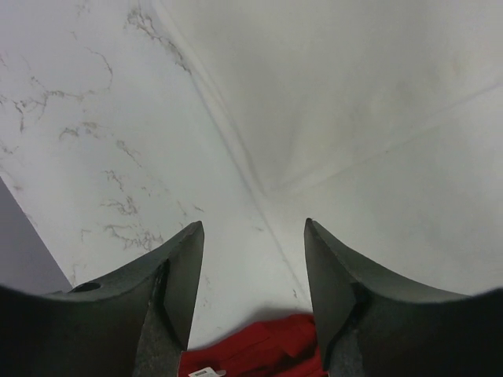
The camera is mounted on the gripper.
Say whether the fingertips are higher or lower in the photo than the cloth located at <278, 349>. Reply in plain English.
The fingertips are higher in the photo.
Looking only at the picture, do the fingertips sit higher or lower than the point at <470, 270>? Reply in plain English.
In the picture, the fingertips appear higher than the point at <470, 270>.
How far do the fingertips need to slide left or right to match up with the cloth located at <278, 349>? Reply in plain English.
It comes to 1.8 cm right.
